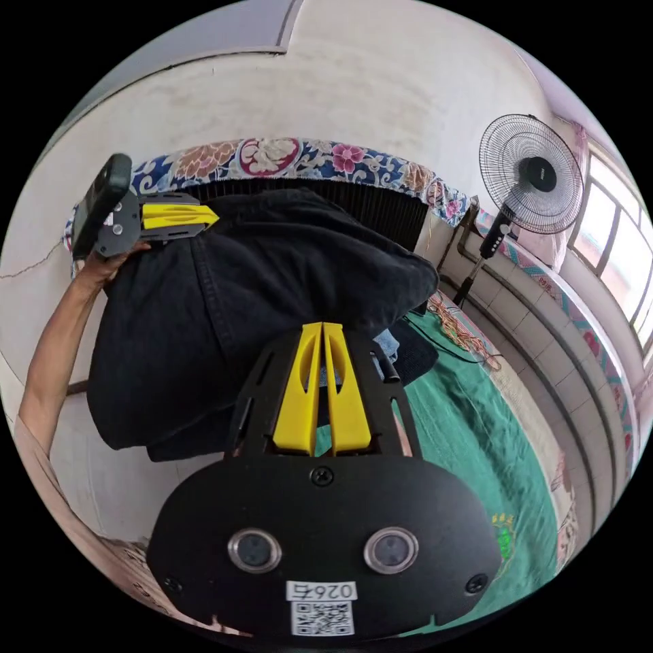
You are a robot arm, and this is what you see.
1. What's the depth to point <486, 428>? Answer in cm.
Point <486, 428> appears at a camera distance of 44.4 cm.
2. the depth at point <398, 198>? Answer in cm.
The range from the camera to point <398, 198> is 64.0 cm.
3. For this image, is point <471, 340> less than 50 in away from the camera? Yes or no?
Yes
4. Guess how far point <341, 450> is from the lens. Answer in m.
Point <341, 450> appears at a camera distance of 0.059 m.
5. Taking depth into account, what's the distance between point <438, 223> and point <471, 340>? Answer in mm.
Measured point to point, point <438, 223> and point <471, 340> are 746 mm apart.
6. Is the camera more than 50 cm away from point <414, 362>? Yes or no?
No
